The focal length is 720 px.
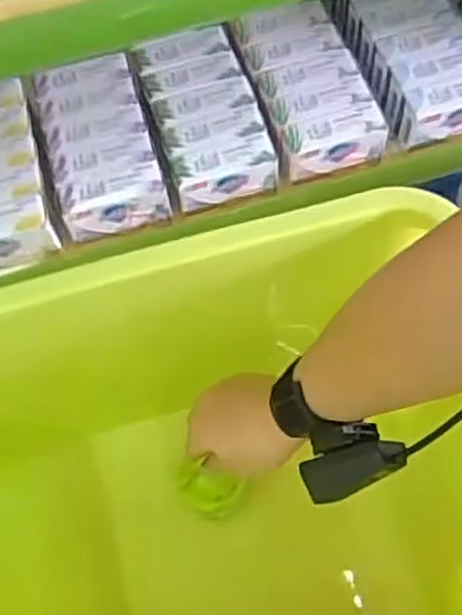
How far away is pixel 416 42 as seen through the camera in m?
0.746

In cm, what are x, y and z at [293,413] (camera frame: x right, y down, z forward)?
(4.2, 7.2, 47.7)

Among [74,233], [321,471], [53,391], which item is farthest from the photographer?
[74,233]

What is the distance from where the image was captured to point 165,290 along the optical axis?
548 mm

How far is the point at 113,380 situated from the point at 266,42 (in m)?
0.385

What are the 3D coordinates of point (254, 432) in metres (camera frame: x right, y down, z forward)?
(0.017, 0.091, 0.513)

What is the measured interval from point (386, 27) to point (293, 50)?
10.1cm

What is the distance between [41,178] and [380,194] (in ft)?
1.093

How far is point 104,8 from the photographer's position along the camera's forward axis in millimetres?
484

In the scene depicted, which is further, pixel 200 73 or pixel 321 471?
pixel 200 73

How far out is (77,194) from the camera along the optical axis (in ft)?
2.232

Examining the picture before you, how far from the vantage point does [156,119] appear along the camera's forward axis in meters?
0.721

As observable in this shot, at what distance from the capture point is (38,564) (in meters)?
0.656

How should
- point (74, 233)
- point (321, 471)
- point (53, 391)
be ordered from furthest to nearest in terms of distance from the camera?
1. point (74, 233)
2. point (53, 391)
3. point (321, 471)

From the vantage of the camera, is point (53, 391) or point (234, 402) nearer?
point (234, 402)

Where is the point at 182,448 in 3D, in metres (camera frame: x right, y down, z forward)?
(-0.048, 0.146, 0.731)

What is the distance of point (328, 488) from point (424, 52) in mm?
482

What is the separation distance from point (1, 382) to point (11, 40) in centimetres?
26.8

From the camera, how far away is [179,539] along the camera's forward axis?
27.60 inches

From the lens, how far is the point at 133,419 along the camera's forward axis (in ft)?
2.380

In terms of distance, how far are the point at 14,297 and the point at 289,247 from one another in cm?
20.1

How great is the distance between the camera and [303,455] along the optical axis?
0.513m

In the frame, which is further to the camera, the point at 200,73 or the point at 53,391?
the point at 200,73
